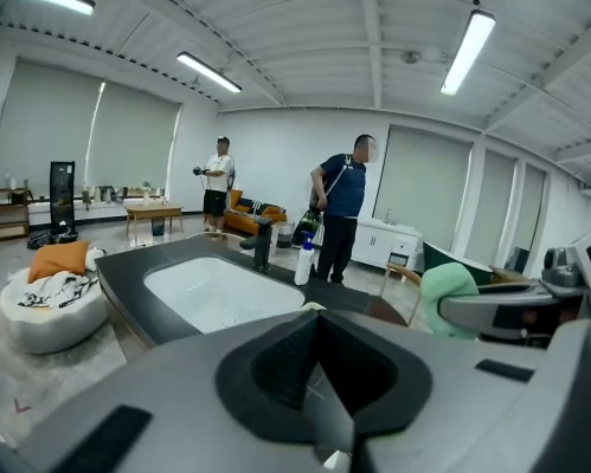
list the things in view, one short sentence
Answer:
A white sink in a dark counter, a black faucet, a white bottle with a blue top, a pale green soft item, two people, a white pouf with an orange cushion, a wooden table, an orange sofa, white cabinets and window blinds.
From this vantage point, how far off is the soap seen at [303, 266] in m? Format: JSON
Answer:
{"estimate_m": 0.52}
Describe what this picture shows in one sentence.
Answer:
A wide-angle robot view of a bright white room, with a sink set in a dark counter up front, two people standing behind it, and furniture along the walls.
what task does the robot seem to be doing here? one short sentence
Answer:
It looks like a sink cleaning or wiping task, with a pale green cloth-like item at the gripper on the right, though no wiping is clearly happening yet.
